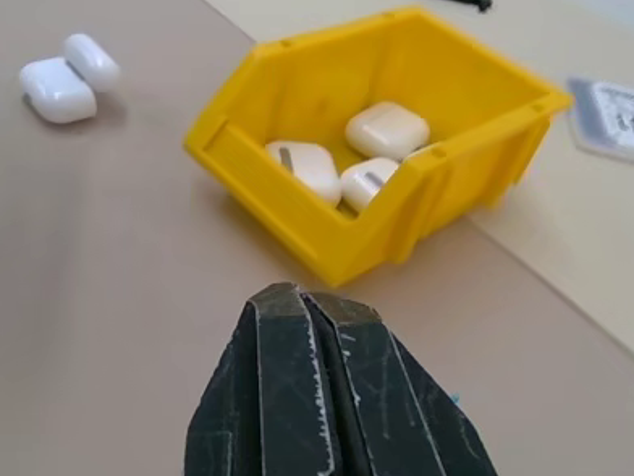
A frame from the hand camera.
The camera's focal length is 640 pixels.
From the camera, point <531, 248> is more distant than point <387, 253> by 0.056 m.
From the camera, point <625, 123> is more distant than point <343, 135> by 0.093 m.
From the camera, point <198, 188> is more distant than point <59, 287> by 0.067 m.
Point <536, 323> sits 0.320 m from the camera.
The distance of point <198, 188> from point <59, 287> is about 0.095 m.
